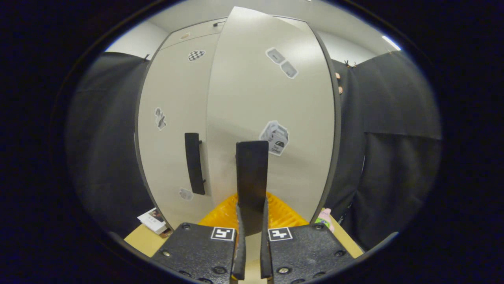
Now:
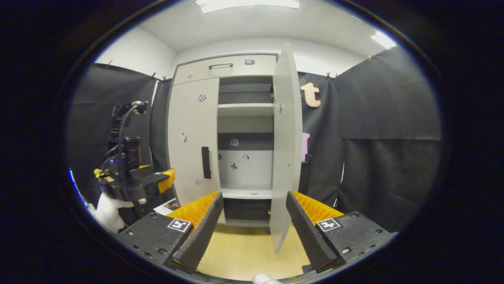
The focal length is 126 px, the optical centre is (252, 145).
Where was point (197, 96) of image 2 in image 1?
[189, 53]
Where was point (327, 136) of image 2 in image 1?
[349, 128]
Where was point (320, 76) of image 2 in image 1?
[339, 62]
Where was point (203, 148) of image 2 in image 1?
[188, 136]
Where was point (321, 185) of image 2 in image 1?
[340, 185]
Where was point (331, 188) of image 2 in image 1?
[349, 188]
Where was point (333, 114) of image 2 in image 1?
[354, 104]
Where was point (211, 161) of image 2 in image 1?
[204, 161]
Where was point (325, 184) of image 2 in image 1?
[343, 184]
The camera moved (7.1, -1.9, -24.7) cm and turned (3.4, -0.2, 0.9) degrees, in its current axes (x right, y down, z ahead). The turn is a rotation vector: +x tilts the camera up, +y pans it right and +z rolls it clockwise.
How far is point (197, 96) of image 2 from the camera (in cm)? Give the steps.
Match in image 1: (189, 53)
Lens distortion: too large to triangulate
Estimated depth ≈ 49.3 cm
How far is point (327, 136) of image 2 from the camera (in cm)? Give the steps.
Match in image 1: (349, 128)
Lens distortion: too large to triangulate
Estimated depth ≈ 103.3 cm
